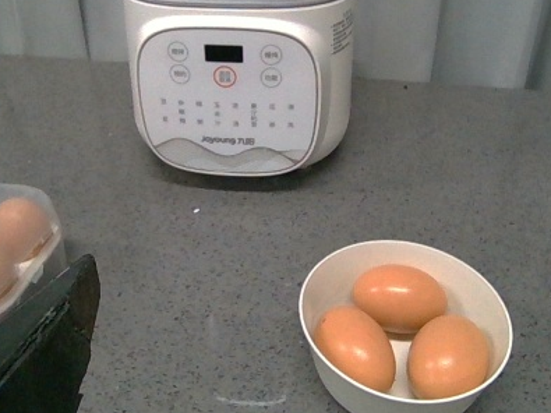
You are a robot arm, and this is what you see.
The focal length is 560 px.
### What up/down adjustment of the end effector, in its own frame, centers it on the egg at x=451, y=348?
181 millimetres down

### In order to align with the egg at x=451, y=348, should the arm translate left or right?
right

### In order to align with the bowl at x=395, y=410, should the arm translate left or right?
right

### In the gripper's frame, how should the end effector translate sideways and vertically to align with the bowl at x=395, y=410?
57 millimetres to the right; 194 millimetres down

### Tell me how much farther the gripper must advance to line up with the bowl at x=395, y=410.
104 millimetres

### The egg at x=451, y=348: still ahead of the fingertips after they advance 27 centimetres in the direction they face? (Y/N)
N

